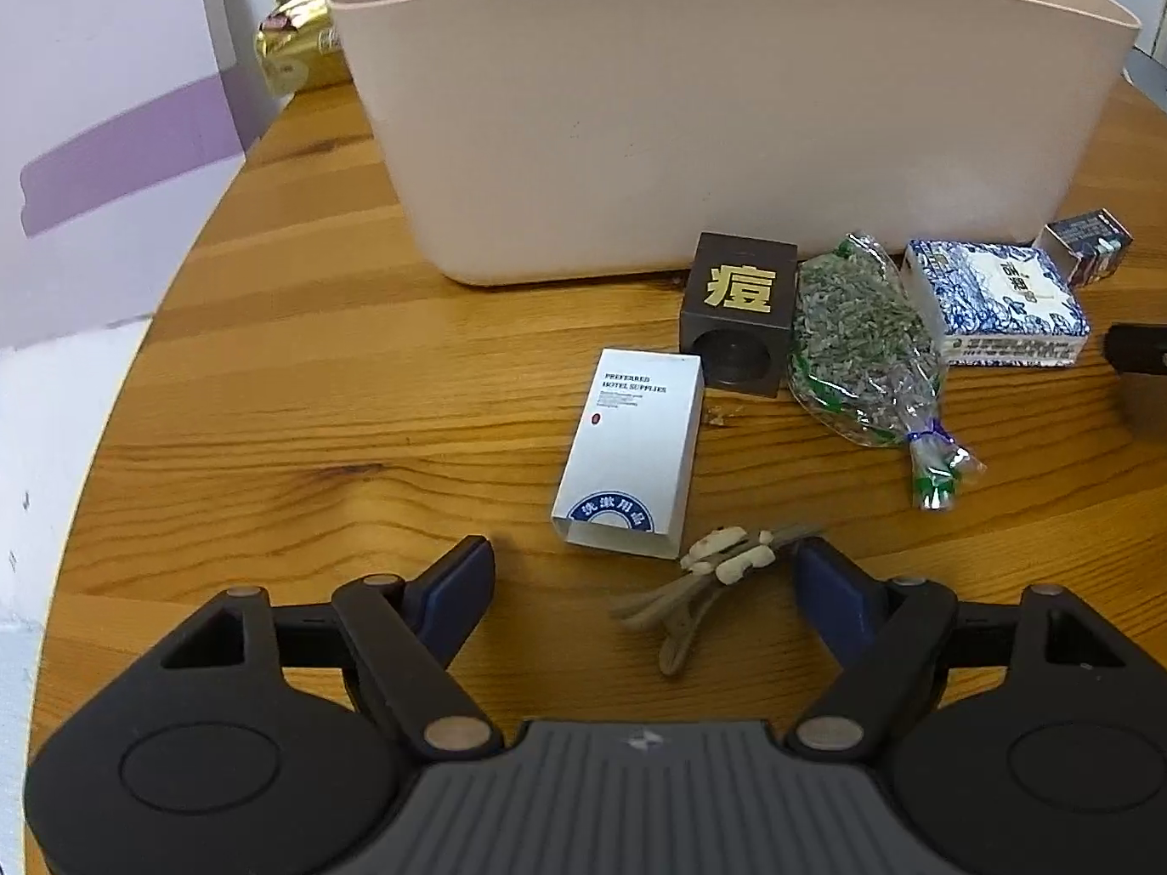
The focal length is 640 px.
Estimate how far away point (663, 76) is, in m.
0.157
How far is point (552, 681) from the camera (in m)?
0.147
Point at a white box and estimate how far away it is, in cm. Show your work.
Pixel: (627, 473)
Endpoints: (574, 441), (693, 459)
Apparent span = √((693 − 574)² + (459 − 441)²) = 120 px
True span ≈ 3.3 cm
Distance from the camera = focal length × true span ÷ apparent span = 640 × 3.3 ÷ 120 = 17.6 cm
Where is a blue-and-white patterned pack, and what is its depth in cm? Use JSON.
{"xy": [995, 303], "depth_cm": 19.4}
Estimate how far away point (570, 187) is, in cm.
18.8
